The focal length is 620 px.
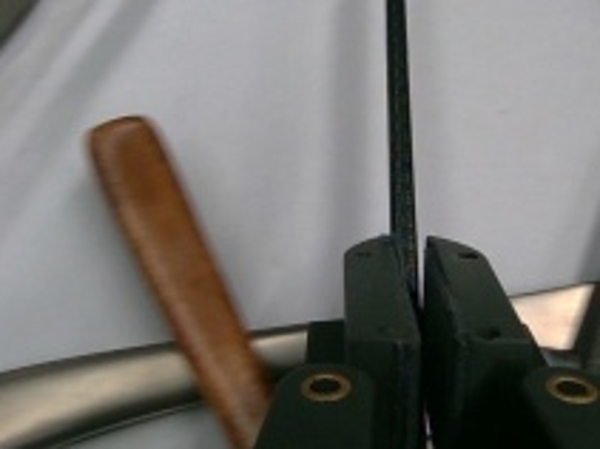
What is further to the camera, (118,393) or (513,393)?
(118,393)

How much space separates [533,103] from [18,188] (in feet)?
0.429

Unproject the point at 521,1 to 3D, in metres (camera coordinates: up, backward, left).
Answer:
(0.066, -0.180, -0.066)

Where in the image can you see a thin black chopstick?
(399,80)

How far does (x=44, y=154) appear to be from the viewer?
156mm

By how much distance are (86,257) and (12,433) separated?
1.57 inches

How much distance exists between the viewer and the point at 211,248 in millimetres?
143

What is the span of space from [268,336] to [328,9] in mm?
100

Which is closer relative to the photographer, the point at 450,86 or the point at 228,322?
the point at 228,322

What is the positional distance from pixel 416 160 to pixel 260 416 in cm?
7.5

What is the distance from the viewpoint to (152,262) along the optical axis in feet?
0.414

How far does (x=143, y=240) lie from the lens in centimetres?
12.8

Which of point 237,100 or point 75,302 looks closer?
point 75,302

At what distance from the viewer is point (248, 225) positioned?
14.5cm

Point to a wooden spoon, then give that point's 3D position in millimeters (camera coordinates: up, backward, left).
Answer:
[172, 262], at (-8, -126, 25)

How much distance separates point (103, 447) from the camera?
0.121 meters

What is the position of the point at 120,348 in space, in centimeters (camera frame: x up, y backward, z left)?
(-2.6, -13.2, 3.7)

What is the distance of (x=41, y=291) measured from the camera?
13.9 cm

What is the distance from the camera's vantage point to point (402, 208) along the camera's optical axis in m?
0.110
